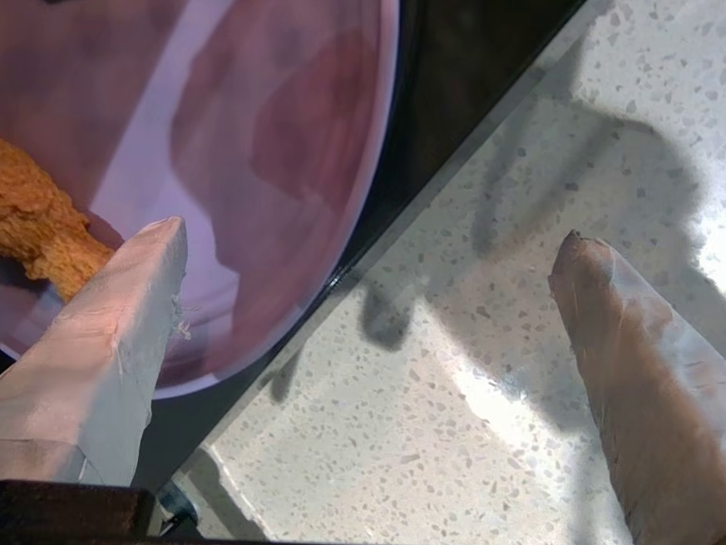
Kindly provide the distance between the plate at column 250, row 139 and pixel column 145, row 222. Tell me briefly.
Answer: I'd say 4.9 centimeters.
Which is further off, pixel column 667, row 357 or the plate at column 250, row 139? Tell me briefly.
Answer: The farther one is the plate at column 250, row 139.
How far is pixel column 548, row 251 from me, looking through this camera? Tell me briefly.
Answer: Pixel column 548, row 251 sits about 18.3 centimeters away.
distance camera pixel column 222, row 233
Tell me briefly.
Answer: Approximately 15.4 centimeters.
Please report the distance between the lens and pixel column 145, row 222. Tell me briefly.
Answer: Roughly 16.4 centimeters.
